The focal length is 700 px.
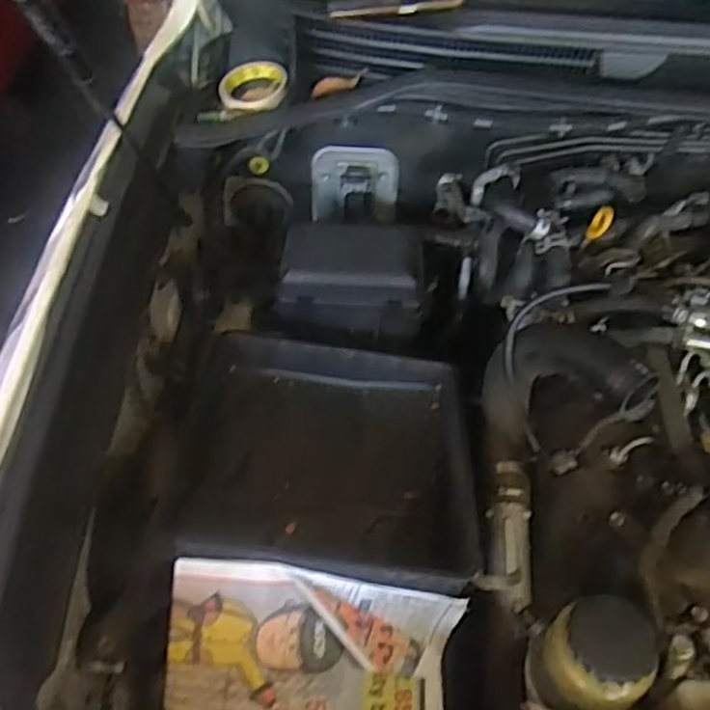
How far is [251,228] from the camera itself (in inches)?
42.53

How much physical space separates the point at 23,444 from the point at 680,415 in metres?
0.66

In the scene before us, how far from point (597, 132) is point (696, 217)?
0.21 meters

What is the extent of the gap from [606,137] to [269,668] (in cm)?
74.4

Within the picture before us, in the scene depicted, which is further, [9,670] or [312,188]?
[312,188]

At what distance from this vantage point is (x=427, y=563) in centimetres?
78.0

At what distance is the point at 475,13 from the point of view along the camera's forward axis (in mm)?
827

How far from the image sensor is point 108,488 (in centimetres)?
67.6

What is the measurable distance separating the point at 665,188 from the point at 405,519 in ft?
2.02

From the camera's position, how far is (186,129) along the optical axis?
0.88m

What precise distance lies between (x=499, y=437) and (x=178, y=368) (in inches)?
15.43

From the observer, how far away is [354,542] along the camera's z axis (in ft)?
2.57

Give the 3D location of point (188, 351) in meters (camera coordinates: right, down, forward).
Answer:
(-0.206, -0.004, 0.862)

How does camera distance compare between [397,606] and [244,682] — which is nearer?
[244,682]

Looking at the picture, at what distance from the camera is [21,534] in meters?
0.53

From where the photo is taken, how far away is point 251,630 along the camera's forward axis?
24.37 inches

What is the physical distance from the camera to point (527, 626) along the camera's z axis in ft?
2.10

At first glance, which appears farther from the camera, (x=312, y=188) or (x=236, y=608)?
(x=312, y=188)

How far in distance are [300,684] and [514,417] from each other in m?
0.36

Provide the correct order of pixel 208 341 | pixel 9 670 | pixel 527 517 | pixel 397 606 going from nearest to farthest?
pixel 9 670 < pixel 397 606 < pixel 527 517 < pixel 208 341

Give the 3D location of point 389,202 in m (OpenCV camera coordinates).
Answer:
(0.052, -0.231, 1.052)

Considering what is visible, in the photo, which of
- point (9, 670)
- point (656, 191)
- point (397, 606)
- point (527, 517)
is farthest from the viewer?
point (656, 191)

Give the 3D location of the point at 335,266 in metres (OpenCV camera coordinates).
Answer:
(-0.024, -0.108, 0.853)
